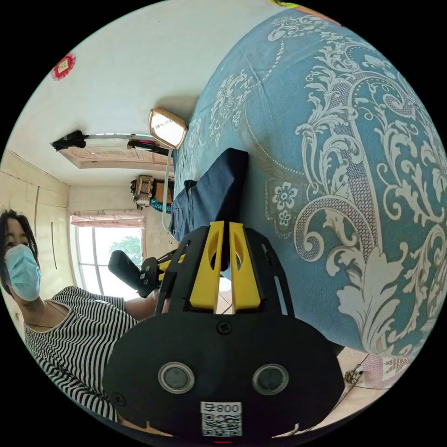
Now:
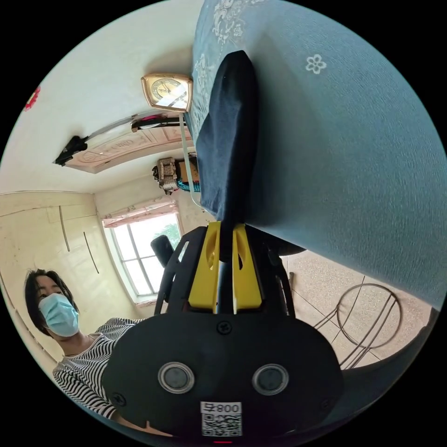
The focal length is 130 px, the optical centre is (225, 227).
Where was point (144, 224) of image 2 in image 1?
[108, 231]
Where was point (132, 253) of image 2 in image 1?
[91, 258]
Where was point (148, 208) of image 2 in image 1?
[117, 217]
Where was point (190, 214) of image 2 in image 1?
[155, 233]
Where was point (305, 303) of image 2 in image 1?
hidden
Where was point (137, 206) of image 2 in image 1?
[107, 212]
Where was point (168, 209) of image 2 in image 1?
[135, 223]
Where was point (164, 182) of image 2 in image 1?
[139, 198]
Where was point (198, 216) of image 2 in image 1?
[162, 236]
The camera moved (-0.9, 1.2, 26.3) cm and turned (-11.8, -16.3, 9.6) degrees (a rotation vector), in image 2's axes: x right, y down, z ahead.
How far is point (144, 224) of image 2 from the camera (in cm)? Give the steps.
Same point in image 1: (108, 231)
Lens distortion: too large to triangulate
Depth: about 308.3 cm
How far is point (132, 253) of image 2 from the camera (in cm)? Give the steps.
Same point in image 1: (91, 258)
Lens distortion: too large to triangulate
Depth: about 322.9 cm
